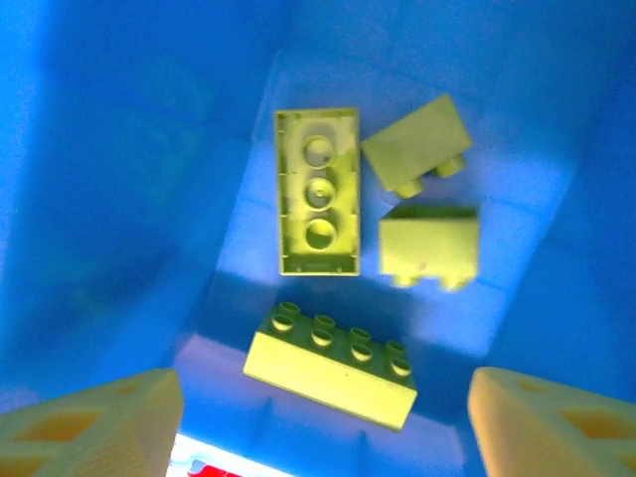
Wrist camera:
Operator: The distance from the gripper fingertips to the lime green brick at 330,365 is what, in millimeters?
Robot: ~51 millimeters
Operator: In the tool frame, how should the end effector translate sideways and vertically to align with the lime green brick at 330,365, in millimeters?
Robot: 2 millimeters to the right, 32 millimeters down
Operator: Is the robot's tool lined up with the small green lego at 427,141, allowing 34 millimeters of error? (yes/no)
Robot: No
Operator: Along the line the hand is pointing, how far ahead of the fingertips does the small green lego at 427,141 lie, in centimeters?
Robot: ~6.2 centimeters
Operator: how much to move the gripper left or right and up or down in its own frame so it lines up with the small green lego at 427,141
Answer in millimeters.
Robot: 34 millimeters to the right, 45 millimeters up
